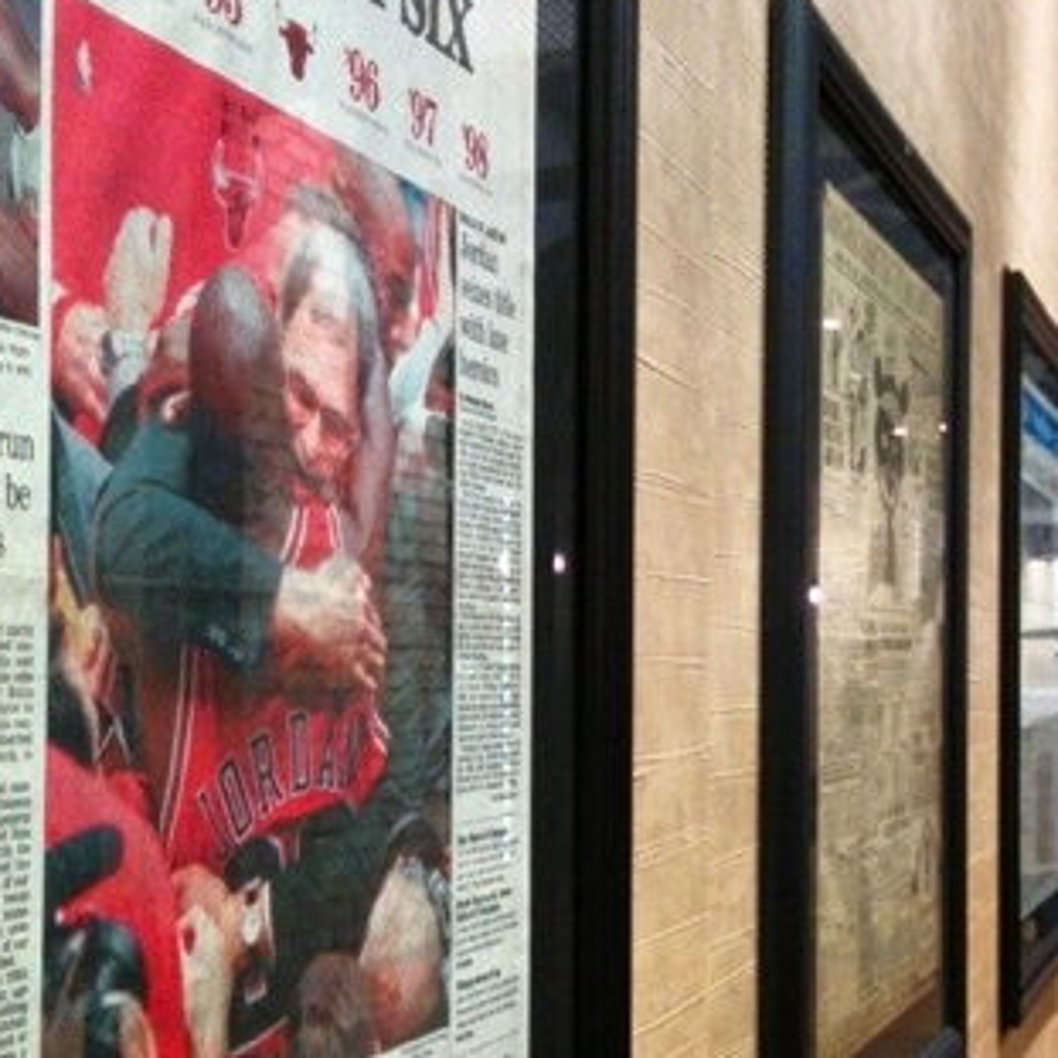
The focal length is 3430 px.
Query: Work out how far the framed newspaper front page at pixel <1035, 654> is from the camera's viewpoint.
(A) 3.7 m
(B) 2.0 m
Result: (A)
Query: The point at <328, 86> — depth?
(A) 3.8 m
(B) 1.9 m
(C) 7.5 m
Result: (B)
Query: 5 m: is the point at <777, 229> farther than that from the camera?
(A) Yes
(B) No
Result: (B)
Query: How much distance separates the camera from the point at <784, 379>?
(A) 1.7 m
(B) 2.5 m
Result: (B)
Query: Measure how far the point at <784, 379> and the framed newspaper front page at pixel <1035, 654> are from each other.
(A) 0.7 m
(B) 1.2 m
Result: (B)
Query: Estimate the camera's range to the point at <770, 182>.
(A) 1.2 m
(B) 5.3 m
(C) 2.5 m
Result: (C)
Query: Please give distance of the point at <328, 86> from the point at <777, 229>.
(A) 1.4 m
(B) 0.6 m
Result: (B)
